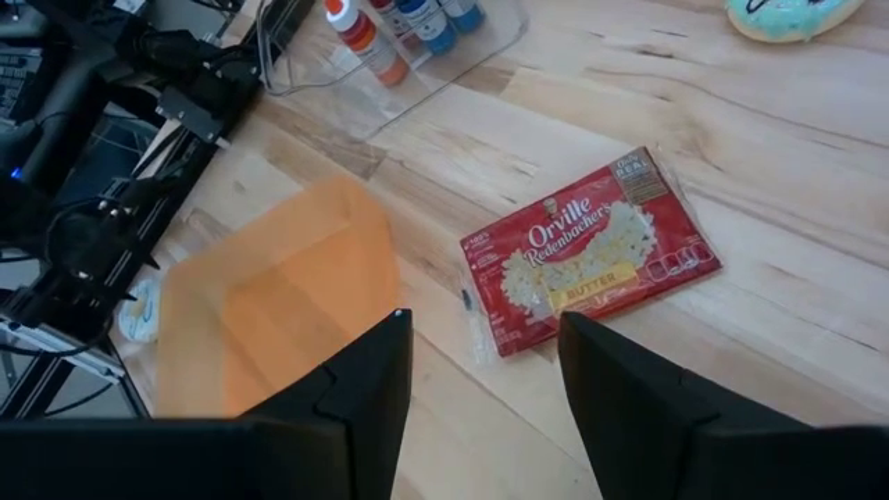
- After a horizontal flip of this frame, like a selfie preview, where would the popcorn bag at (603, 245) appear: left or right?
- Left
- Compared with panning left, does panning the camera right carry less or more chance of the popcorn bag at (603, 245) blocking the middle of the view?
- More
